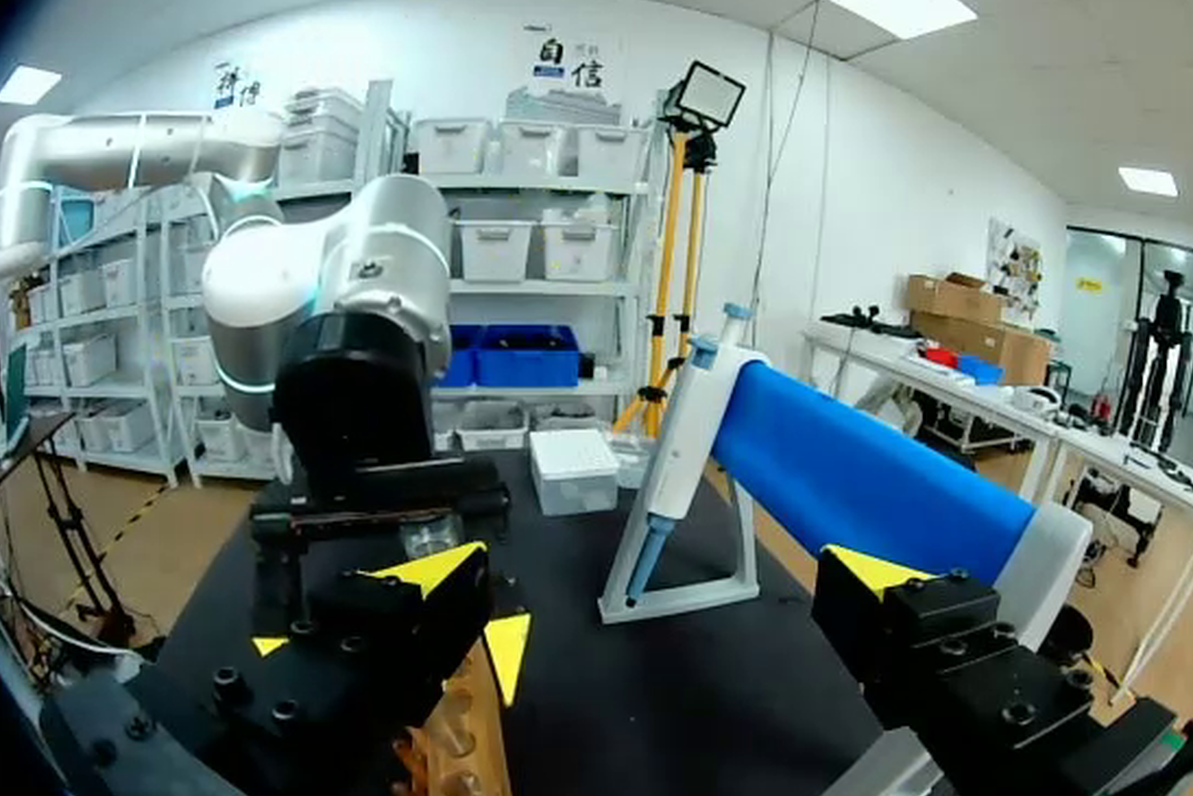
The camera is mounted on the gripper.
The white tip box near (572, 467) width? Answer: To fit around the white tip box near (572, 467), the fingers should spread 11.3 centimetres.
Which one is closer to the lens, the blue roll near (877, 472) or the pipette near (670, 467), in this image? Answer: Depth-wise, of the blue roll near (877, 472) and the pipette near (670, 467), the nearer is the blue roll.
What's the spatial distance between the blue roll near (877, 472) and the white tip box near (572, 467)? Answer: The direct distance between the blue roll near (877, 472) and the white tip box near (572, 467) works out to 44.8 centimetres.
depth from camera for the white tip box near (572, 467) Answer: The estimated depth of the white tip box near (572, 467) from the camera is 57.1 centimetres.
